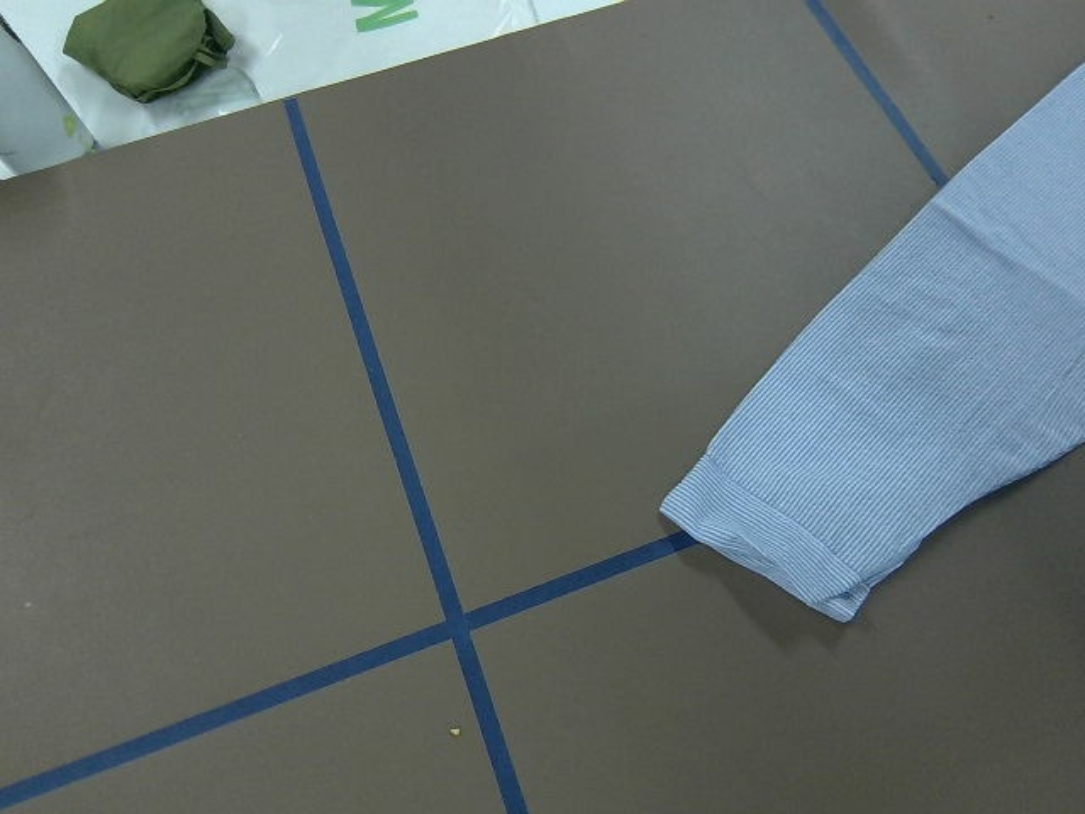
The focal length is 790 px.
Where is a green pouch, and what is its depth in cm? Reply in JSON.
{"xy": [148, 46], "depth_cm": 66.1}
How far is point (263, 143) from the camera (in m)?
0.557
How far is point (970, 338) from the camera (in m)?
0.488
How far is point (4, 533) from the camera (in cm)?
45.1
